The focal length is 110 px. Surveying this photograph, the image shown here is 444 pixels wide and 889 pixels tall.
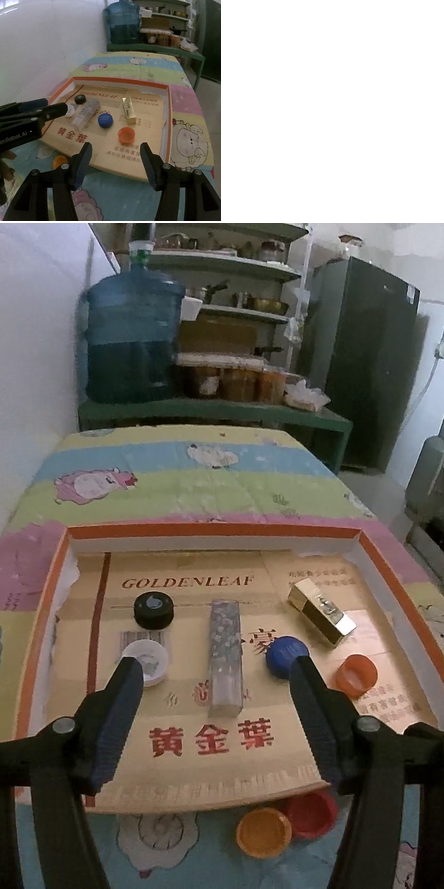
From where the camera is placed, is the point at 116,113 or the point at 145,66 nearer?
the point at 116,113

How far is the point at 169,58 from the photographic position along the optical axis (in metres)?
0.505

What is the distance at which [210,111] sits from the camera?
2.691 feet

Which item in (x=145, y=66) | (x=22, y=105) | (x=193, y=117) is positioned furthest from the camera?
(x=145, y=66)

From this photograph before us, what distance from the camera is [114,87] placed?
0.320 meters

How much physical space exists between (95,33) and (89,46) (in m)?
0.132

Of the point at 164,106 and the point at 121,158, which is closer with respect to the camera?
the point at 121,158

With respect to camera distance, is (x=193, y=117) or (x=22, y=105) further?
(x=193, y=117)

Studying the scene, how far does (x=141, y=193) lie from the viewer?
0.403ft

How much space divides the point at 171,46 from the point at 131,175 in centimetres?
94.7

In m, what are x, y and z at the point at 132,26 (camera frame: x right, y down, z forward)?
(0.160, -0.666, 0.676)

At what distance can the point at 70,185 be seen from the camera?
0.059m

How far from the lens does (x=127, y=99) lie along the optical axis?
239 millimetres

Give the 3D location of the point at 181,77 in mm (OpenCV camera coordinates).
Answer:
(264, -127, 340)

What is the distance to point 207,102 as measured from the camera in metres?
0.919

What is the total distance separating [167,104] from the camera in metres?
0.223

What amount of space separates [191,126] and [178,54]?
2.391ft

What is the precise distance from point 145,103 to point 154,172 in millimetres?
203

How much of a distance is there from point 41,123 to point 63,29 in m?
0.475

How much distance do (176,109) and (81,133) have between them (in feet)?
0.740

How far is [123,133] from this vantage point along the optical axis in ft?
0.636

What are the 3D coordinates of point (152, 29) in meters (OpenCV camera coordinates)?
(0.319, -0.651, 0.660)

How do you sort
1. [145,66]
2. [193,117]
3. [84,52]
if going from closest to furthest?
[193,117] < [145,66] < [84,52]
